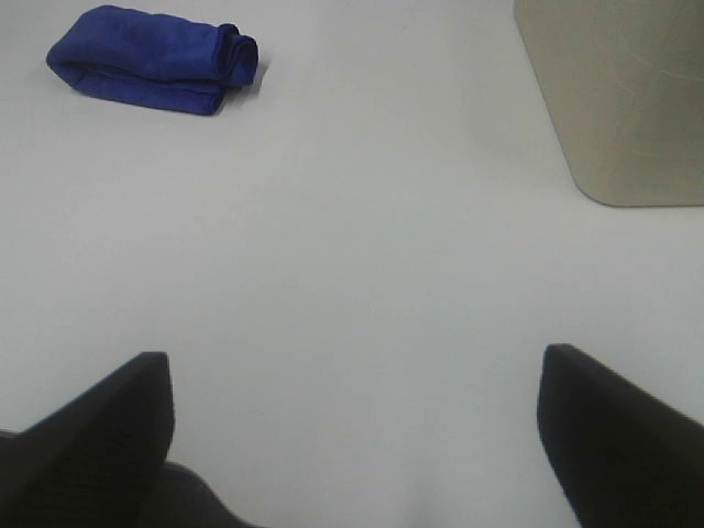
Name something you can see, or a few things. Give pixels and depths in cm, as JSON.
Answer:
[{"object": "beige box", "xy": [616, 99], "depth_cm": 37.6}]

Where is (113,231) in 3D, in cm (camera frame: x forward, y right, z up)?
(43.9, -18.9, 1.1)

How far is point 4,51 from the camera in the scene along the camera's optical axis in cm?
57.2

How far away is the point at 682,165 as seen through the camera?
39.6 centimetres

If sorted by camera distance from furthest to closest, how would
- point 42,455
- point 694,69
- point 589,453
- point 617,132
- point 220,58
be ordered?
1. point 220,58
2. point 617,132
3. point 694,69
4. point 589,453
5. point 42,455

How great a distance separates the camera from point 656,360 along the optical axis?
14.79 inches

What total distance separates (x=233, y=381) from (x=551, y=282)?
0.791 feet

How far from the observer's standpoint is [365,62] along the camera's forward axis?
0.565 metres

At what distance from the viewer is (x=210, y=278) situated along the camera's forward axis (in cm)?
41.6

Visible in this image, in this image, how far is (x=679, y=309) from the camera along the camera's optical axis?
0.399m

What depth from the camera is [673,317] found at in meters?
0.395

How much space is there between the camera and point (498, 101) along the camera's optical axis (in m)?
0.533

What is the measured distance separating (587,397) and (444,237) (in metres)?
0.342

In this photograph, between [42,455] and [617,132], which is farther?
[617,132]

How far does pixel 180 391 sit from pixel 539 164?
34.5 cm

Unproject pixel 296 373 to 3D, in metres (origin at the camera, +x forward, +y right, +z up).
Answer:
(0.372, -0.038, -0.087)

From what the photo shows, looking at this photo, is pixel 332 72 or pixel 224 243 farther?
pixel 332 72

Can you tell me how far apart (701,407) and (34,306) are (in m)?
0.458
